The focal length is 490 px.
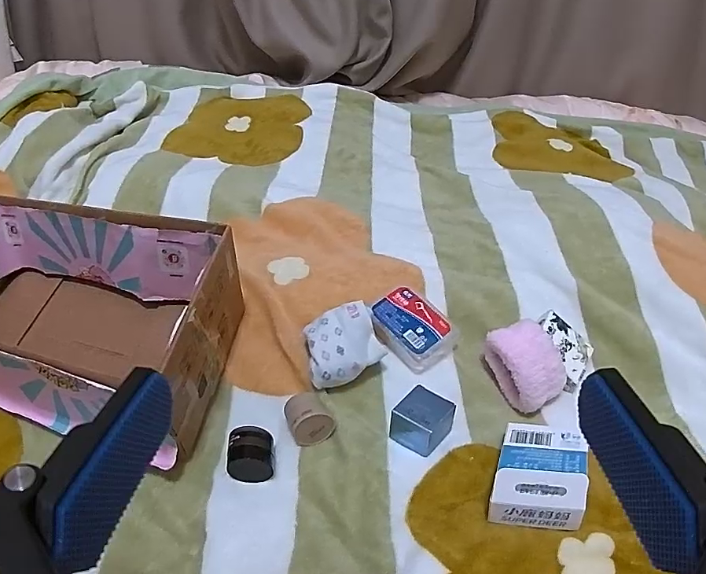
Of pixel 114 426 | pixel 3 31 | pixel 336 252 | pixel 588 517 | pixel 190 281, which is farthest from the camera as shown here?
pixel 3 31

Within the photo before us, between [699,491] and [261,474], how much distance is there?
1.025ft

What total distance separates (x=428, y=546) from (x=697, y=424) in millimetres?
266

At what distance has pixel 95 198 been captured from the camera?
1.957 ft

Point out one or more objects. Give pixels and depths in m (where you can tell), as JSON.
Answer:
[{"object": "pink fuzzy band", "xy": [524, 363]}, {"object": "blanket", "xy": [450, 204], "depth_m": 0.595}, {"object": "tan cylinder", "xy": [310, 421], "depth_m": 0.350}, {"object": "blue-grey cube", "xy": [422, 419], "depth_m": 0.348}, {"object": "open cardboard box", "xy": [210, 297], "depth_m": 0.352}, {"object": "small patterned packet", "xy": [565, 338], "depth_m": 0.406}]

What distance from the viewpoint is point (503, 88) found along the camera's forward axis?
101.2cm

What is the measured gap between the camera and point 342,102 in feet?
2.748

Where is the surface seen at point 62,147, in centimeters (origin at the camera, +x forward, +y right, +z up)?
(63.0, -45.9, 20.5)

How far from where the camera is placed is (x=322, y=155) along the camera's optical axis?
70.3 centimetres

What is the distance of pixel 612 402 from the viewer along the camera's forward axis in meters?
0.089

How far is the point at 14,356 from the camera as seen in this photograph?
0.934 feet

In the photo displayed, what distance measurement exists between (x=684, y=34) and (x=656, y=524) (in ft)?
4.022

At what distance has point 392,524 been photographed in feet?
0.996

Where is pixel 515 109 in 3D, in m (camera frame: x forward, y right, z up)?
(0.839, 0.312, 0.336)

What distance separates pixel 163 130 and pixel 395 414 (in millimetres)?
663

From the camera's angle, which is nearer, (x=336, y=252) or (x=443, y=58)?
(x=336, y=252)

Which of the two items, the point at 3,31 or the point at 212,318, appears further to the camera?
the point at 3,31

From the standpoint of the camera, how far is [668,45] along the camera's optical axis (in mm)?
850
